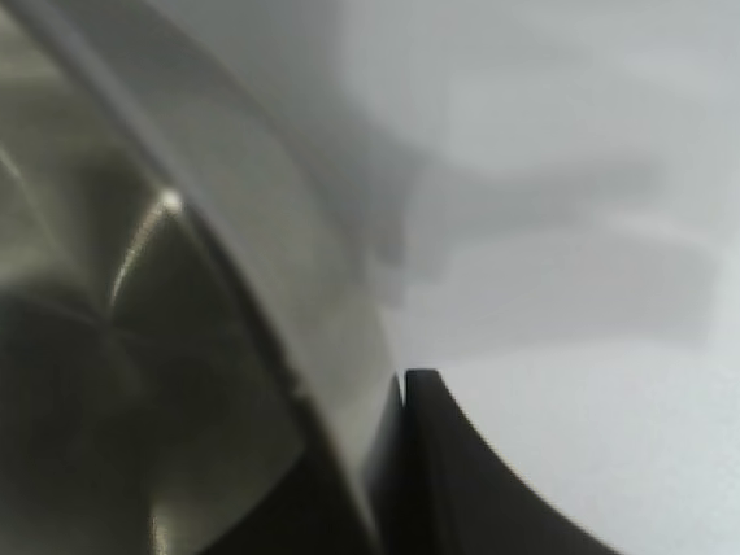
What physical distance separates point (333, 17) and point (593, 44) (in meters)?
0.059

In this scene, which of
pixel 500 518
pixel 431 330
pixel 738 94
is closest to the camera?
pixel 500 518

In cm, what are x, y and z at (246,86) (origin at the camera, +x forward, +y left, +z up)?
(16.2, 3.0, 4.7)

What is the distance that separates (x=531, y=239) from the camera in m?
0.157

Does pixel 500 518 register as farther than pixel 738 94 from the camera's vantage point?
No

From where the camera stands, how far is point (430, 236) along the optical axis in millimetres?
163

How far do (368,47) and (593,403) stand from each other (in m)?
0.102

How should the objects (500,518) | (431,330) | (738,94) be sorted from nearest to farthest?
1. (500,518)
2. (738,94)
3. (431,330)

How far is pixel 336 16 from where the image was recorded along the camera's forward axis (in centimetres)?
15.3

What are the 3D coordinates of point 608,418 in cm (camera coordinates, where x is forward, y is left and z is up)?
(16.5, -5.8, -3.4)

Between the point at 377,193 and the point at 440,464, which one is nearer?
the point at 440,464

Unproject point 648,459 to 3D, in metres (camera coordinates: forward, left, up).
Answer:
(0.166, -0.068, -0.045)

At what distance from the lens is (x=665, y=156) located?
14.5 centimetres

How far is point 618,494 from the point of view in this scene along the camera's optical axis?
170 mm

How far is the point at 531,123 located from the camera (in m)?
0.149

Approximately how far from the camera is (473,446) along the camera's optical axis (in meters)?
0.091

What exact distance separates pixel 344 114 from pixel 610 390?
9.3cm

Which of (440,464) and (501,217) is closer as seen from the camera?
(440,464)

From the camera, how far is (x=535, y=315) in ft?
0.532

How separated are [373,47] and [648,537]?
13.9 cm

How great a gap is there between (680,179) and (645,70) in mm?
25

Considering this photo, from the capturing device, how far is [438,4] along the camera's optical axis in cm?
14.7

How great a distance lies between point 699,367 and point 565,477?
0.142 ft
